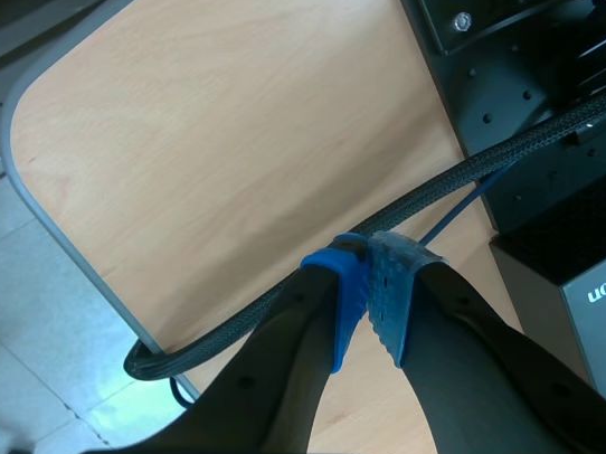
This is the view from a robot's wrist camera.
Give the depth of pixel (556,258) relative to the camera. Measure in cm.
25.3 cm.
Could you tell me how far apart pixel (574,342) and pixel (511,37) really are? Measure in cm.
18.7 cm.
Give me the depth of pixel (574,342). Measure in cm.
25.2 cm.
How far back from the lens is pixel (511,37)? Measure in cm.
25.7 cm.
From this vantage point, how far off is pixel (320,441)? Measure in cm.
33.4 cm.
